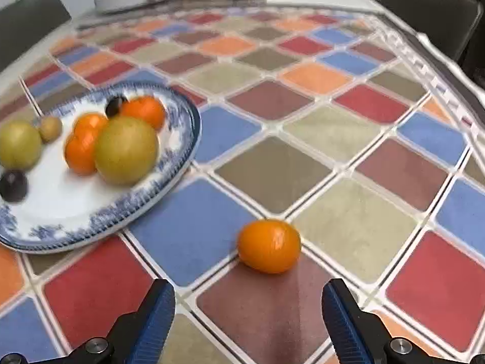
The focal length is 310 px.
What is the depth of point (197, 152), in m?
0.250
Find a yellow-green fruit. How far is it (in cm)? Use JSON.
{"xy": [127, 148], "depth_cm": 19.8}
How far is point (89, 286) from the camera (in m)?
0.172
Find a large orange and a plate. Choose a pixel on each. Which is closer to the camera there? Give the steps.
Large orange: pixel (270, 246), depth ≈ 16.2 cm
Plate: pixel (67, 210), depth ≈ 21.0 cm
Comparison: 16.2 < 21.0
Closer to the camera: large orange
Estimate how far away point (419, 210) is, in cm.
20.4
